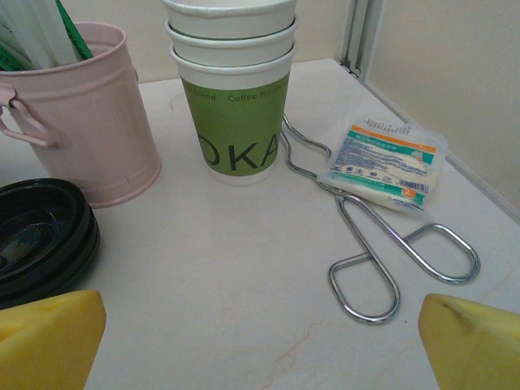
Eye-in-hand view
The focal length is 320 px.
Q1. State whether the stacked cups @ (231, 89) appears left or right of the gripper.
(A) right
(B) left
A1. (B) left

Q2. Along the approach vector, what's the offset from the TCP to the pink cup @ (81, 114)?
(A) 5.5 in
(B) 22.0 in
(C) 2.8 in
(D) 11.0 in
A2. (A) 5.5 in

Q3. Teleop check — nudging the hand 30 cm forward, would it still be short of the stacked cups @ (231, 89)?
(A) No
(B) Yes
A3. (A) No

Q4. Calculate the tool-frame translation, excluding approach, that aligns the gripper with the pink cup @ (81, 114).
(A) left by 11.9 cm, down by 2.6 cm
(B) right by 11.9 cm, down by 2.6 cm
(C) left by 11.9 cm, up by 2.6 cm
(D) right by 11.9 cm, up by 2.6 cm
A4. (C) left by 11.9 cm, up by 2.6 cm

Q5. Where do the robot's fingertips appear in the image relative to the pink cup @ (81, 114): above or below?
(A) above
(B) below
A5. (B) below

